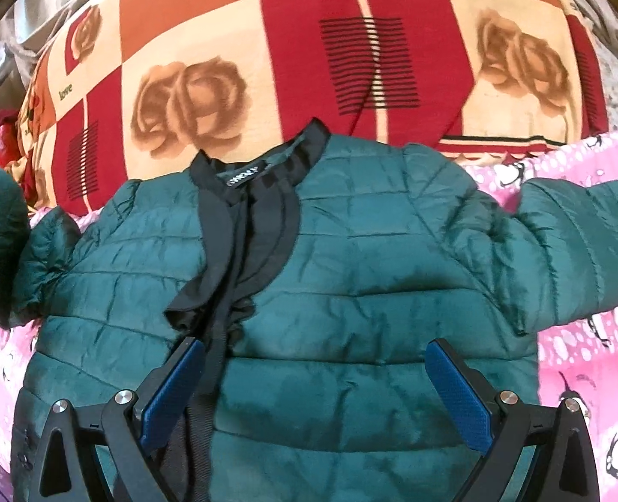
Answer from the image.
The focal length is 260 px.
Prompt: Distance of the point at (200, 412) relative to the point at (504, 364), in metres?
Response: 0.183 m

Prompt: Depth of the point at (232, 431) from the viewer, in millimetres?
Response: 113 mm

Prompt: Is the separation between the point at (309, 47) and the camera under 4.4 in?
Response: no

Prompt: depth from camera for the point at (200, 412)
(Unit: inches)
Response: 4.7 in

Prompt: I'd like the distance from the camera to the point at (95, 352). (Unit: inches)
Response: 5.8 in

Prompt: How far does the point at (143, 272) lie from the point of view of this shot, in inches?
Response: 7.8 in

